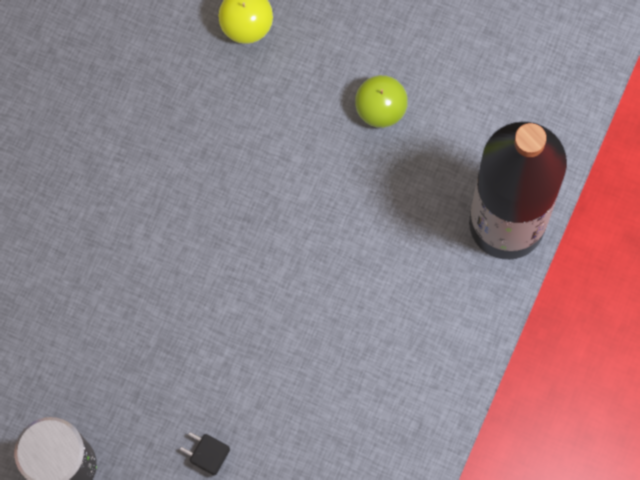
Q: depth of the can at (54, 452)
Answer in a sentence.
A: It's 1.99 metres away.
Q: Depth reading at the bottle at (516, 189)? Answer in a sentence.
A: Its depth is about 1.91 metres.
Q: Please determine how far apart the bottle at (516, 189) and the charger at (208, 453) are. Tell me briefly.
A: About 0.47 metres, straight-line.
Q: Can you measure the can at (54, 452) to the spot at (387, 101)? Tell me briefly.
A: Roughly 0.55 metres in a straight line.
Q: distance from the spot at (237, 25) to the spot at (520, 459)? Tell me briefly.
A: 0.93 metres or so.
Q: Give me the range from the camera to the charger at (208, 453). Tell me briefly.
A: Somewhere near 2.08 metres.
